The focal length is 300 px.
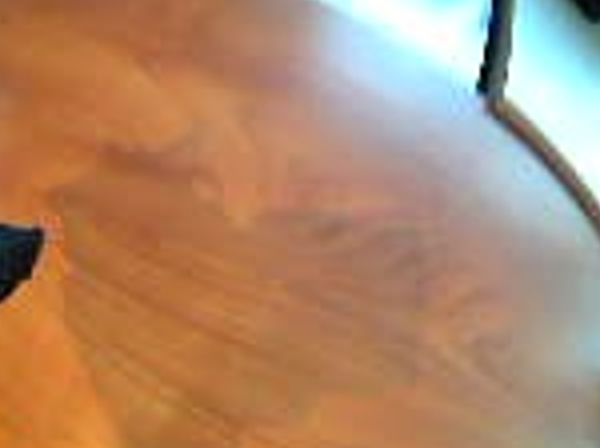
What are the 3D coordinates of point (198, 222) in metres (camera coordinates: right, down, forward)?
(-0.057, -0.002, 0.165)

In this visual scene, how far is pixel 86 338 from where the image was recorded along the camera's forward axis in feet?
0.458

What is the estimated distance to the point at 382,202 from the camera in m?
0.188

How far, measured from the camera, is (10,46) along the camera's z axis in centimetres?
14.9

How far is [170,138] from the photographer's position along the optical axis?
0.167 metres

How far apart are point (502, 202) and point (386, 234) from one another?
0.103 metres

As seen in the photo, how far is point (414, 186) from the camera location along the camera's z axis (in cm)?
19.4

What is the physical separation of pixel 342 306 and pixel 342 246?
0.035 meters

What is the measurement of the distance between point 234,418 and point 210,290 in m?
0.079

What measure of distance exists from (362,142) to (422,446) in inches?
8.10

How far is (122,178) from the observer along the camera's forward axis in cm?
15.8

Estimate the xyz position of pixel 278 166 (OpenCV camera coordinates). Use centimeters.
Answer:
(-1.2, -3.4, 17.9)

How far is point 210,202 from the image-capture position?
0.168 meters

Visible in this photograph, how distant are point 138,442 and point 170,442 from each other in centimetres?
2.1

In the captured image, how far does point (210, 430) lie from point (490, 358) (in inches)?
7.72

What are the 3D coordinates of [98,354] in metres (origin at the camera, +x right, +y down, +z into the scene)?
(-0.116, 0.076, 0.140)

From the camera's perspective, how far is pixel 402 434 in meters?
0.169

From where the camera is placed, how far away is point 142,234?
157 mm
